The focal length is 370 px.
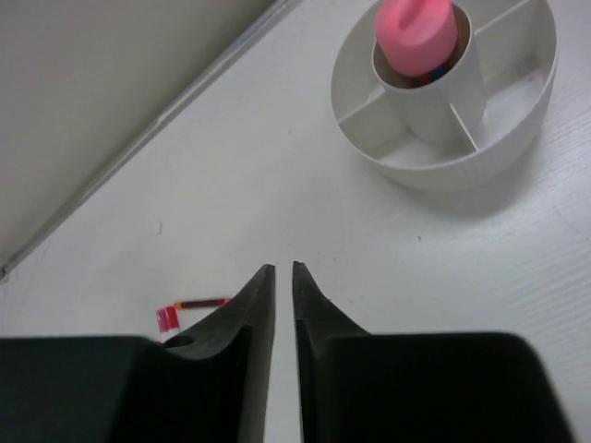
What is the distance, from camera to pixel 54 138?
0.555 meters

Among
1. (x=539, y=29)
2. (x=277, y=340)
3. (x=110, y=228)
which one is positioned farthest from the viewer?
(x=110, y=228)

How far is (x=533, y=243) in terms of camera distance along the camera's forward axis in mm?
280

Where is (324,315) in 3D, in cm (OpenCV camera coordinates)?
(0.7, 2.3, 9.1)

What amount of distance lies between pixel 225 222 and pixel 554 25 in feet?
1.162

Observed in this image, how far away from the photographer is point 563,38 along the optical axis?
29.2 centimetres

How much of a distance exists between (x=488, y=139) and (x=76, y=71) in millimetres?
503

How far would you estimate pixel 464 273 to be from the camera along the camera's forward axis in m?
0.301

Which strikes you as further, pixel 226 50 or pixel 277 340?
pixel 226 50

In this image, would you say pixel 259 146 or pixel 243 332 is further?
pixel 259 146

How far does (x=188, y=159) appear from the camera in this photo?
502 millimetres

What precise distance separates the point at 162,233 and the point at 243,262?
0.499 feet

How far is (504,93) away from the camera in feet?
1.010

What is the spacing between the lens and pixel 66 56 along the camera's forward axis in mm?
457

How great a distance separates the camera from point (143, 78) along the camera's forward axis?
52.7cm

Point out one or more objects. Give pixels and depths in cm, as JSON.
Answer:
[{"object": "tub", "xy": [452, 171], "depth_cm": 24.3}]

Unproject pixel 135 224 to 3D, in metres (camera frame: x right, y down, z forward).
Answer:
(-0.240, 0.001, 0.539)

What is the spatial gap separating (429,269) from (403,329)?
2.27 inches
